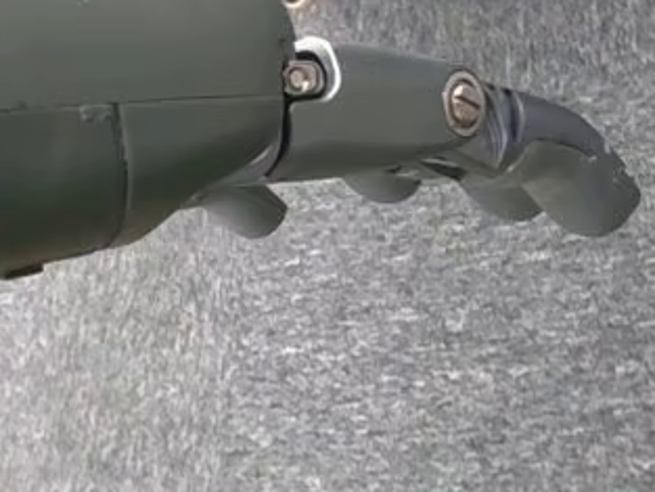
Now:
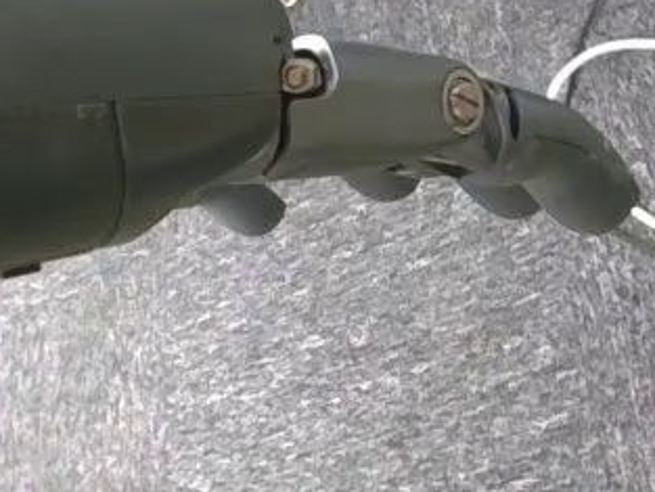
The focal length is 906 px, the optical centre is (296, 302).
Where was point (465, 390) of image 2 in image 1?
[564, 406]
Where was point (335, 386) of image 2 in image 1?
[422, 368]
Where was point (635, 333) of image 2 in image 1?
out of view
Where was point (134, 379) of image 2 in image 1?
[206, 315]
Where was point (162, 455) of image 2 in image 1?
[223, 400]
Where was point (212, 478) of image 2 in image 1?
[272, 437]
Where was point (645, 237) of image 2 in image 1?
out of view
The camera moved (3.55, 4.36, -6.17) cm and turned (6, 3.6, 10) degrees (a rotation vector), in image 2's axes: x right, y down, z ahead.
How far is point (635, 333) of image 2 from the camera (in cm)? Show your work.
In image 1: out of view, so can't triangulate
Depth by eye ≈ 65.4 cm
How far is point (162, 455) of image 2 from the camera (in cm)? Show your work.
In image 1: (223, 400)
Lens distortion: small
With the camera's turn undone = (223, 400) rotated by (-6, -3.6, -10) degrees = (191, 515)
Parallax in y = 515 - 455 = 60 px
Pixels from centre = 515 - 302 = 213 px
Depth = (focal length * move down - pixels from centre * move ahead) / parallax = (906 * 4.36 - 213 * (-6.17)) / 60 = (3950.16 - (-1314.21)) / 60 = 5264.37 / 60 = 87.7 cm
